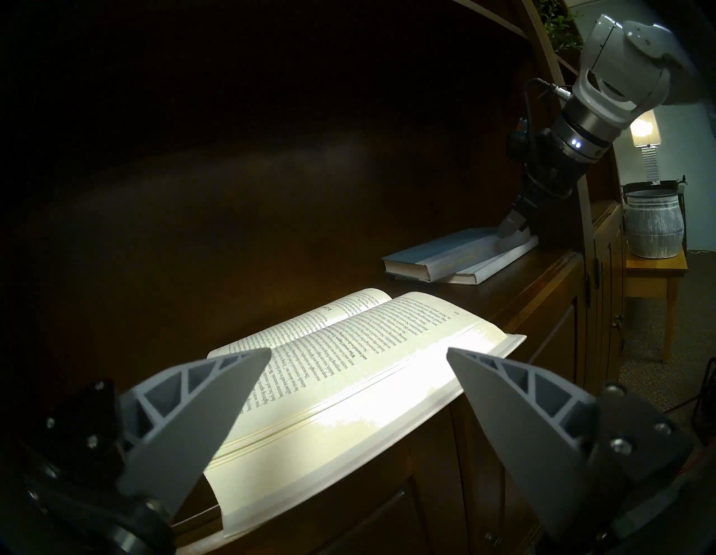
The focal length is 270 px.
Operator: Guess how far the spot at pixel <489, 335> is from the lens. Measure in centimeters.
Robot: About 21.5 centimeters.
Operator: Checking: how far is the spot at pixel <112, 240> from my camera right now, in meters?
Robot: About 0.322 meters.
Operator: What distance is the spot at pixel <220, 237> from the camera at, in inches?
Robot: About 15.8 inches.
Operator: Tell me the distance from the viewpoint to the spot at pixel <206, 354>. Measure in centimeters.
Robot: About 39.7 centimeters.
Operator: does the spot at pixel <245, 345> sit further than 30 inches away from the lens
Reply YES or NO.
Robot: NO.
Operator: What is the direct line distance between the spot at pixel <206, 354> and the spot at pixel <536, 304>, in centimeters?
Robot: About 47.3 centimeters.
